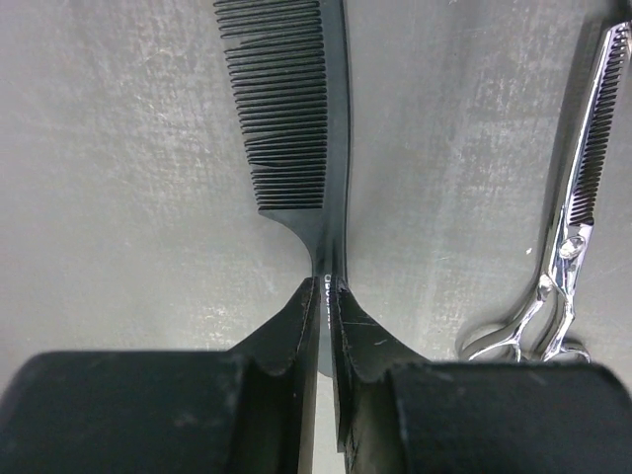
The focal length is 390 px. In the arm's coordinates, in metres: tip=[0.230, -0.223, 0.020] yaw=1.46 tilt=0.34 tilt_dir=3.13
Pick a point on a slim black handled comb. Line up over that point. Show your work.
Slim black handled comb: pixel (286, 53)
Where the gripper would land: (324, 281)
Offset right in the picture ≈ -0.010 m
Offset up in the picture ≈ 0.081 m
Picture right, in the arm's axes = (cos(yaw), sin(yaw)) = (cos(1.46), sin(1.46)) = (0.111, 0.994)
Picture up, in the arm's axes = (-sin(yaw), cos(yaw)) = (-0.994, 0.111)
Move = offset right × picture right + offset up × picture up = -0.010 × (0.111, 0.994) + 0.081 × (-0.994, 0.111) = (-0.082, -0.001) m
New position = tip + move = (0.230, -0.223) + (-0.082, -0.001) = (0.148, -0.224) m
Length of the move = √((-0.082)² + (-0.001)²) = 0.082 m
Already lined up (within 0.02 m)? 0.082 ≥ 0.02, so no
